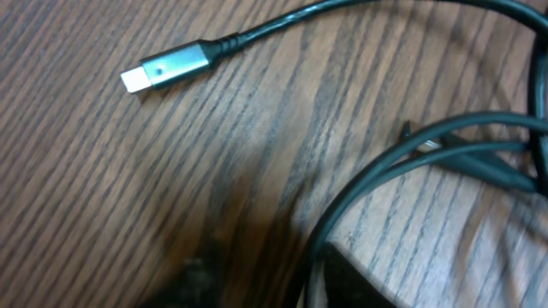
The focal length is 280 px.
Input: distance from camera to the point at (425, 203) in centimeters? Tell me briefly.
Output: Approximately 10.9 cm.
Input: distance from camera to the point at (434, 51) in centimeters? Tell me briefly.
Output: Approximately 11.2 cm.
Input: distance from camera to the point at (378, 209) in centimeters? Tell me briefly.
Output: Approximately 10.7 cm.
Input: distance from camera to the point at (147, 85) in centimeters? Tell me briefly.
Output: Approximately 9.8 cm.
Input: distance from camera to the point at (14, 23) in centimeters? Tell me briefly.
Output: Approximately 10.1 cm.
